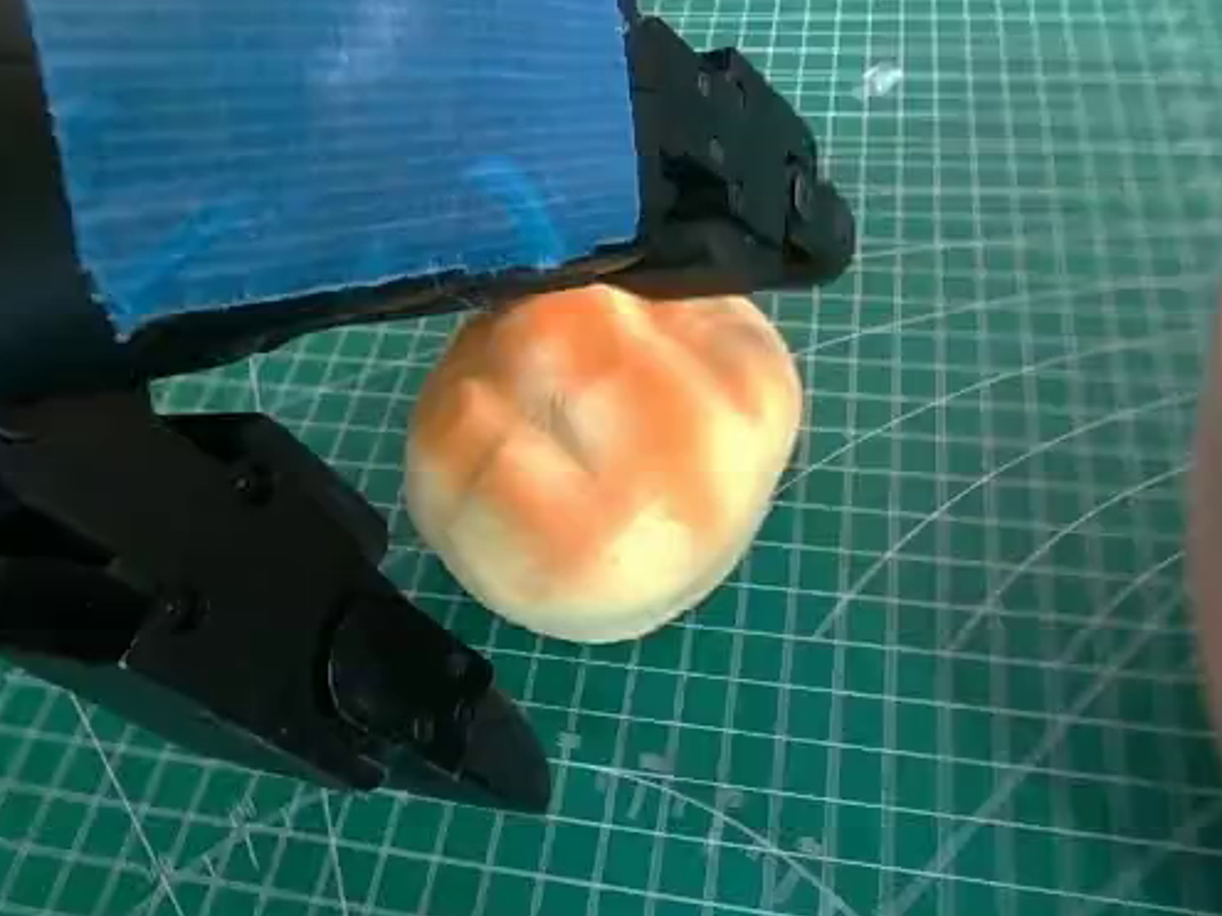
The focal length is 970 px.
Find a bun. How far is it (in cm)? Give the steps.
Location: (601, 453)
Opposite edges: (409, 447), (777, 480)
Size in pixels = sqrt((777 - 409)**2 + (480 - 447)**2) = 369 px
True size ~ 6.6 cm
Distance from the camera = focal length * true size / size in pixels = 970 * 6.6 / 369 = 17.3 cm
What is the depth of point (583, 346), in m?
0.165
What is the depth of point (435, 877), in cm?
16.6
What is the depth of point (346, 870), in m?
0.168
